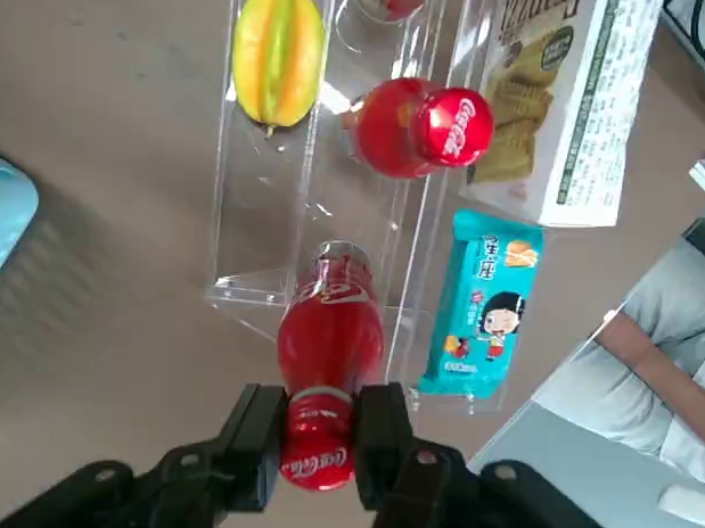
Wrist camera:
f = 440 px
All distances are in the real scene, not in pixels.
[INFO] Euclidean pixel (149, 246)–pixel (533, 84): 13.7 inches
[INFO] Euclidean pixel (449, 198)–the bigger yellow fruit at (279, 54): 7.9 inches
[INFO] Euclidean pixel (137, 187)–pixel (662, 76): 20.1 inches
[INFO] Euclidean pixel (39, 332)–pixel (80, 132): 7.7 inches
